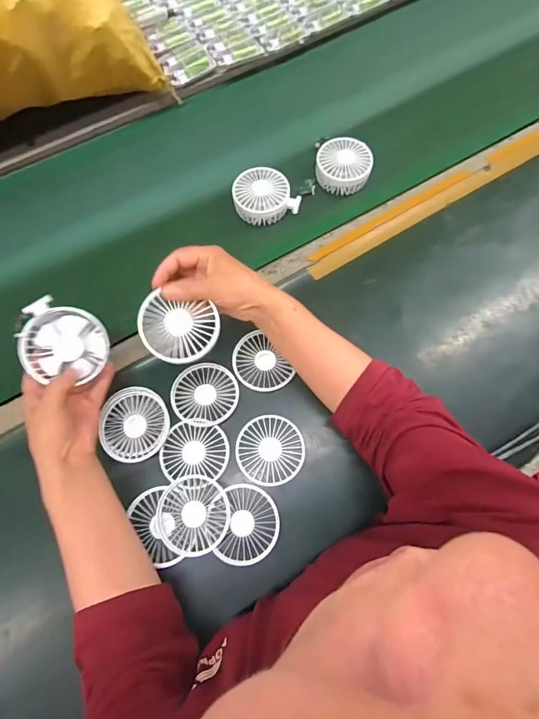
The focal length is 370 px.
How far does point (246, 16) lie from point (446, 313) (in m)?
0.720

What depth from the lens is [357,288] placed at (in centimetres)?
56.3

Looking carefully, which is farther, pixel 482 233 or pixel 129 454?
pixel 482 233

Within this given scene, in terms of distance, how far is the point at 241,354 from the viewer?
1.686 ft

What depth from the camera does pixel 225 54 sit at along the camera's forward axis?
70.1cm

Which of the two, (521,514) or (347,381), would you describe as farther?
(347,381)

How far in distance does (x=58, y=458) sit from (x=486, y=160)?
752 mm

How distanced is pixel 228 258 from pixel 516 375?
1.339 feet

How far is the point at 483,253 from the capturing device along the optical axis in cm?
56.6

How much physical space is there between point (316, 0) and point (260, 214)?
53.3cm

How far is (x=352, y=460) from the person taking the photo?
0.476 meters

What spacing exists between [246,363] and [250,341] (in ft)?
0.112

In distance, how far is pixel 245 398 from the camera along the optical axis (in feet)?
1.619

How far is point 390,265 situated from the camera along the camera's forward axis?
22.04 inches

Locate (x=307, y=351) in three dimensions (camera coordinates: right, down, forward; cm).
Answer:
(4.4, -1.0, 42.6)

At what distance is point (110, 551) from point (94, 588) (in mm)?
34

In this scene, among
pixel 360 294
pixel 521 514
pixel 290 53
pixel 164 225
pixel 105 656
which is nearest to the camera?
pixel 521 514

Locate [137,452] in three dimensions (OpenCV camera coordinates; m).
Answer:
(-0.168, 0.119, 0.469)

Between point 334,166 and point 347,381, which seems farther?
point 334,166

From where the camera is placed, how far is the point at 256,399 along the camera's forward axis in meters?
0.493

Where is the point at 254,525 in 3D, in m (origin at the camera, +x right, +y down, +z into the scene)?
(-0.019, 0.203, 0.451)

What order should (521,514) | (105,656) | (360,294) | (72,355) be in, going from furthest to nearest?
1. (360,294)
2. (72,355)
3. (105,656)
4. (521,514)

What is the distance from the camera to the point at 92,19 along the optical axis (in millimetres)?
569
